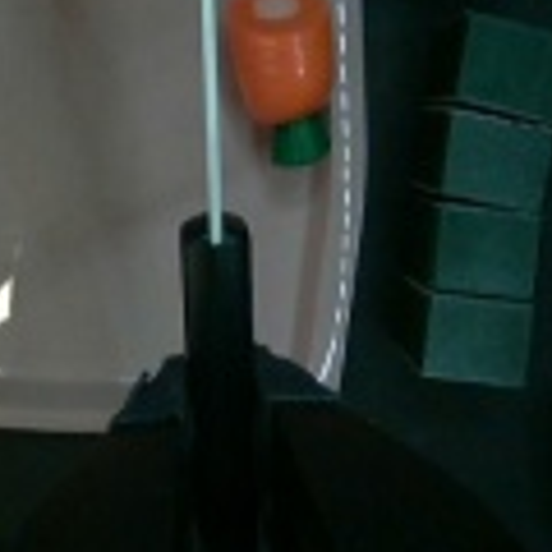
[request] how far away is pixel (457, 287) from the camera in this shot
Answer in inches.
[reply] 9.8 inches from the camera.
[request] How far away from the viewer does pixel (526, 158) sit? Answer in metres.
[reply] Estimated at 0.247 metres.
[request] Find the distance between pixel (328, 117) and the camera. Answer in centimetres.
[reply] Maybe 26.5 centimetres.
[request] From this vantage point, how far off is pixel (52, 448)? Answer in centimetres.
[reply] Maybe 27.6 centimetres.
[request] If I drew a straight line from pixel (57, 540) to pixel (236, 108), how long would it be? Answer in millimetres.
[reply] Roughly 200 millimetres in a straight line.
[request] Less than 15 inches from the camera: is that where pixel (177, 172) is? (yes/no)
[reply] Yes.
